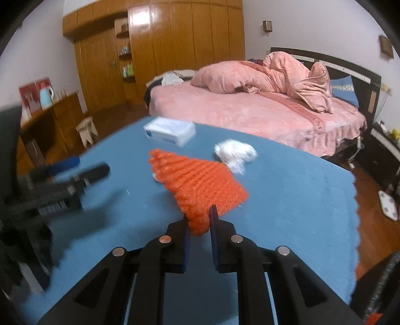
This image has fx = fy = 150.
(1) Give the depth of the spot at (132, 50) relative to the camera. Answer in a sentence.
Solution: It's about 189.2 cm away.
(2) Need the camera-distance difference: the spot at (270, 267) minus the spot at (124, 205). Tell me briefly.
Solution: Just about -13.4 cm.
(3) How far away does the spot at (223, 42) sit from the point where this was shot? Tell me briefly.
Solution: 231.2 cm, roughly.
